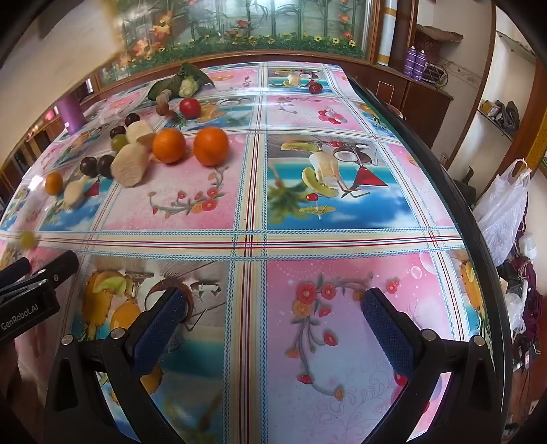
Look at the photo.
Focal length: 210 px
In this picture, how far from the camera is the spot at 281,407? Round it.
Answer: ~7cm.
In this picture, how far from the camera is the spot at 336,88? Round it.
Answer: ~35cm.
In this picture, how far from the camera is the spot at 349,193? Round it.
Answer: ~16cm.
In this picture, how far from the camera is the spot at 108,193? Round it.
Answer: ~17cm.
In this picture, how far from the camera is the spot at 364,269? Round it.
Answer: ~12cm.
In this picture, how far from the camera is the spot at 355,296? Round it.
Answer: ~11cm.
